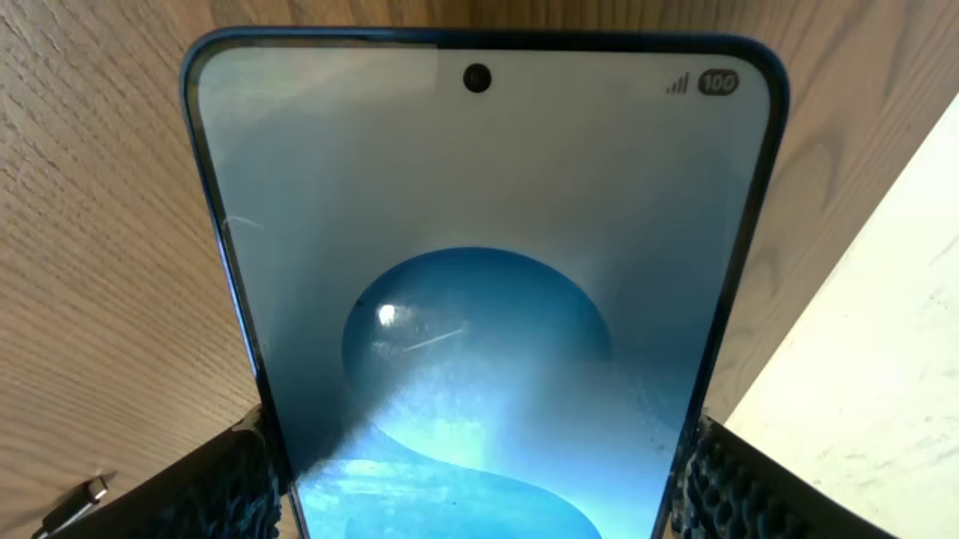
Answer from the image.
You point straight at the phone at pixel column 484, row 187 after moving 0.1 cm right and 5.2 cm up.
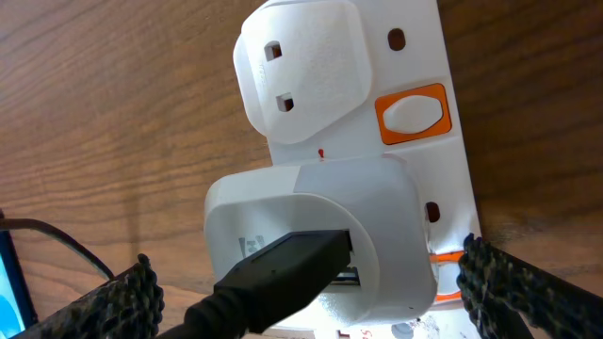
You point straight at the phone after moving 25.9 cm left and 16.5 cm down.
